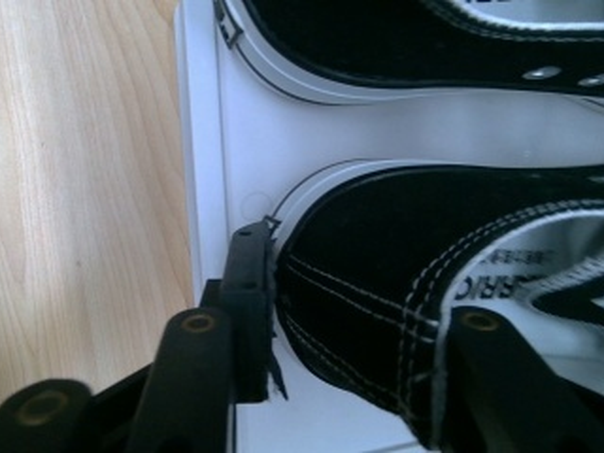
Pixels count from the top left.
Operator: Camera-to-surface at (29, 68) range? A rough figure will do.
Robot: 251 millimeters
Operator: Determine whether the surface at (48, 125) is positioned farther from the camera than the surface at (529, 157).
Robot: yep
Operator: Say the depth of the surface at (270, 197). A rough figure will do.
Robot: 137 millimeters
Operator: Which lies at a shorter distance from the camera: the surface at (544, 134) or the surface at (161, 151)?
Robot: the surface at (544, 134)
